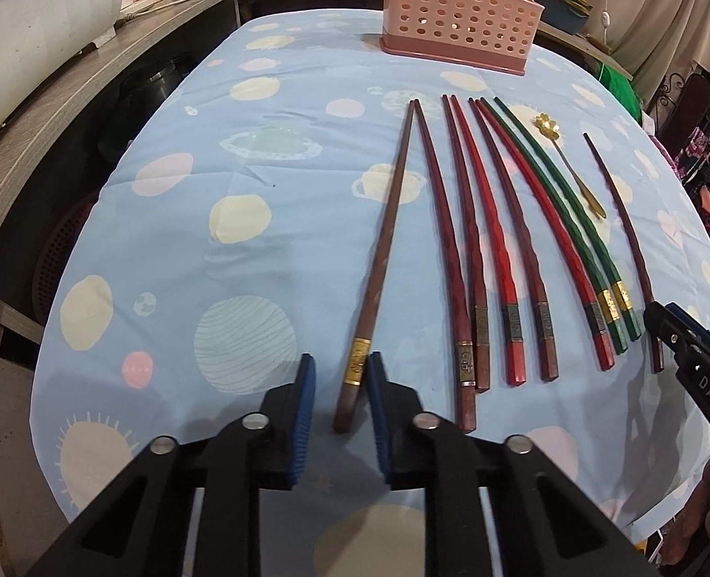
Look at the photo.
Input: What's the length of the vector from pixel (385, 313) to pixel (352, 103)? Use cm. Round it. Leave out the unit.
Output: 18
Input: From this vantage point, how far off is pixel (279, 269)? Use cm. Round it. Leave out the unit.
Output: 15
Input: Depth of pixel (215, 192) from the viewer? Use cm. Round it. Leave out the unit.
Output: 17
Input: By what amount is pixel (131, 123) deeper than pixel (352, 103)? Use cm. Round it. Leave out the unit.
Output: 19
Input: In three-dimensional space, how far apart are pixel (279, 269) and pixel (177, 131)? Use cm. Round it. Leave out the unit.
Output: 17
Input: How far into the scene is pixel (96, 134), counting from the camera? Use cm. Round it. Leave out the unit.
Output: 41
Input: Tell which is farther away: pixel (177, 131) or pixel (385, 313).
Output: pixel (177, 131)
